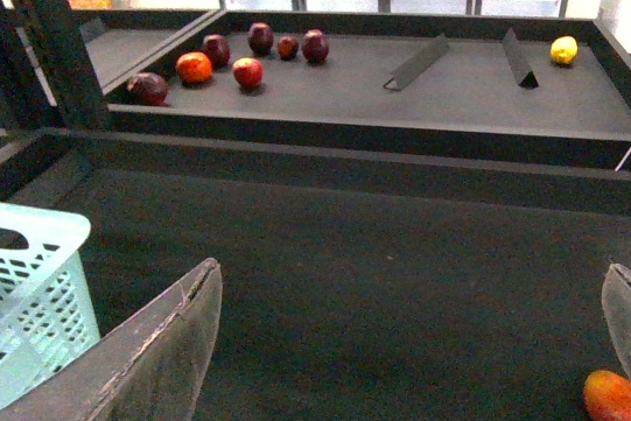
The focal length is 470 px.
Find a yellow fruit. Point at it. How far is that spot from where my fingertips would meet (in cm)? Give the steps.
Where the fingertips would meet: at (409, 279), depth ≈ 10.0 cm
Yellow fruit: at (562, 50), depth ≈ 125.4 cm
Ahead = object depth − fingertip depth = 125.4 − 10.0 = 115.4 cm
Right of the fingertips ≈ 50.6 cm
Down from the fingertips ≈ -35.9 cm
Straight-line distance = √(ahead² + right² + down²) = √(115.4² + 50.6² + (-35.9)²) = 131.0 cm
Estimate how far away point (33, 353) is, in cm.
43.1
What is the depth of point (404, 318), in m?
0.597
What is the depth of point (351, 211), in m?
0.781
